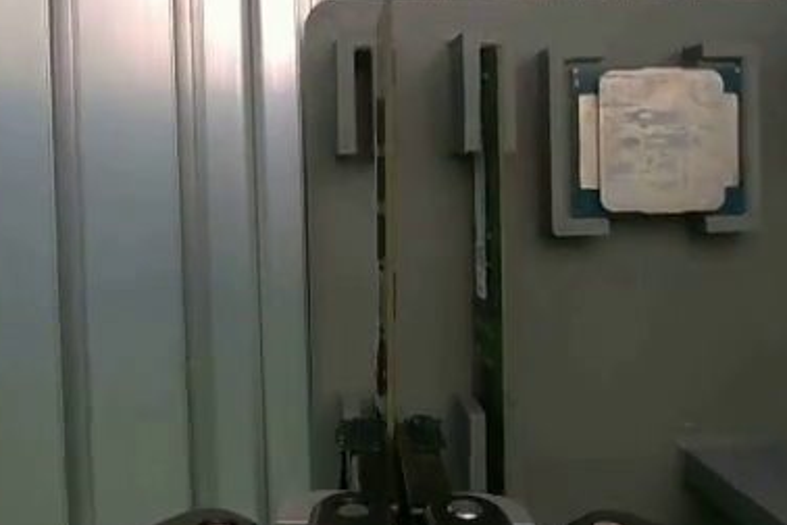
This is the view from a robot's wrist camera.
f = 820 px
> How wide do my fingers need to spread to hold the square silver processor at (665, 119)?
Close to 4.3 centimeters.
